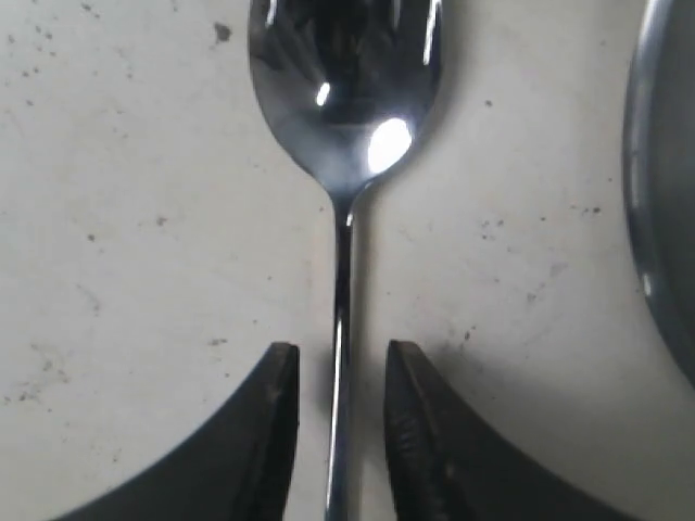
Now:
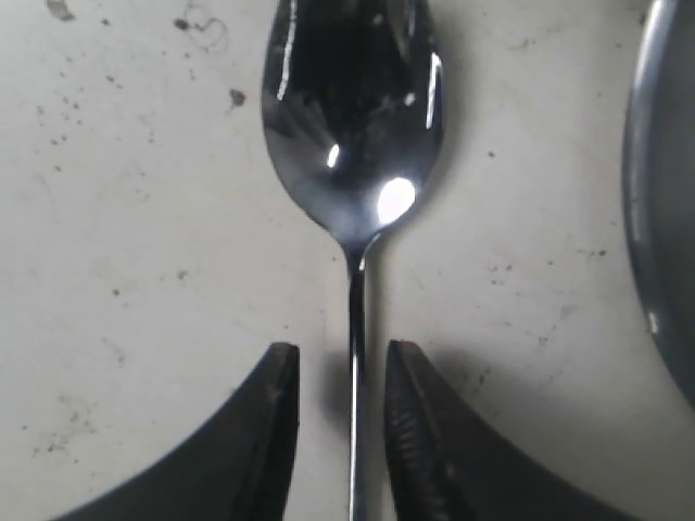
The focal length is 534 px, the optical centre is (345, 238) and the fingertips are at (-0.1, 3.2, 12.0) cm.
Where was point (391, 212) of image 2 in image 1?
[382, 159]
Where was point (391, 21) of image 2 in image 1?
out of view
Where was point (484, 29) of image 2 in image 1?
out of view
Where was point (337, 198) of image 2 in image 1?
[326, 141]
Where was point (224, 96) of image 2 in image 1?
[208, 29]
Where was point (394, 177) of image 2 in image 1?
[388, 119]
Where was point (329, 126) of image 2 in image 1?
[320, 56]
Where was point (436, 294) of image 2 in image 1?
[424, 248]
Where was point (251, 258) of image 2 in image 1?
[234, 206]
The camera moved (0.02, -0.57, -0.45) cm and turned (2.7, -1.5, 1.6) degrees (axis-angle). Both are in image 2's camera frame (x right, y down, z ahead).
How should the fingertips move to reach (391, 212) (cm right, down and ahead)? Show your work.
Match in image 1: (382, 159)
Lens distortion: small
With the camera's turn undone = (382, 159) rotated by (-2.7, 1.5, -1.6) degrees = (394, 183)
Parallax in y = 183 - 212 = -29 px
Pixels from centre = 183 - 238 = -55 px
Depth = (focal length × move down - pixels from centre × move ahead) / parallax = (534 × (-0.57) - (-55) × (-0.45)) / (-29) = (-304.38 - 24.75) / (-29) = -329.13 / (-29) = 11.3 cm
Right of the camera = (x - centre x) × depth / focal length = (391 - 345) × 11.3 / 534 = 1.0 cm
Down from the camera = (y - centre y) × depth / focal length = (212 - 238) × 11.3 / 534 = -0.6 cm
From the fingertips = (right, down, depth) - fingertips = (1.0, -0.6, 11.3) - (-0.1, 3.2, 12.0) = (1.1, -3.8, -0.7) cm
Would closing now pinch that exact spot? no
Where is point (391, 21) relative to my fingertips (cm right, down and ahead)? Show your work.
Match in image 1: out of view, so can't triangulate
Depth ≈ 10.5 cm
Right of the camera = (x - centre x) × depth / focal length = (391 - 345) × 10.5 / 534 = 0.9 cm
Down from the camera = (y - centre y) × depth / focal length = (21 - 238) × 10.5 / 534 = -4.3 cm
From the fingertips = (right, down, depth) - fingertips = (0.9, -4.3, 10.5) - (-0.1, 3.2, 12.0) = (1.0, -7.5, -1.5) cm
Would closing now pinch that exact spot? no
